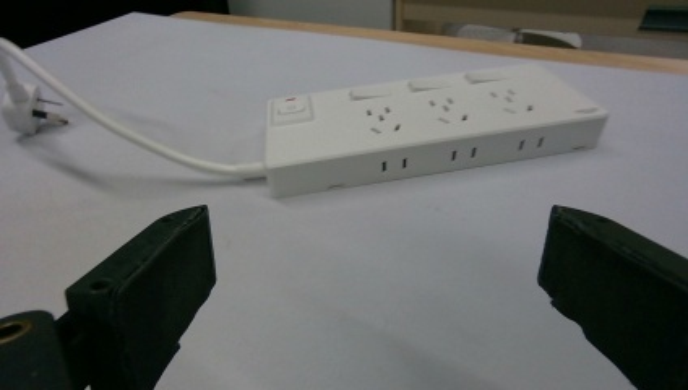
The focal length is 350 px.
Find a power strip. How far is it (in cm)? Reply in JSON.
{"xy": [430, 124], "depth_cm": 22.0}
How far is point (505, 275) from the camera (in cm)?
16.3
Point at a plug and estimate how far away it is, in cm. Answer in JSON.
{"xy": [21, 114], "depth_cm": 28.4}
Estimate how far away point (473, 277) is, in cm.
16.4
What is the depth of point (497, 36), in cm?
157.2
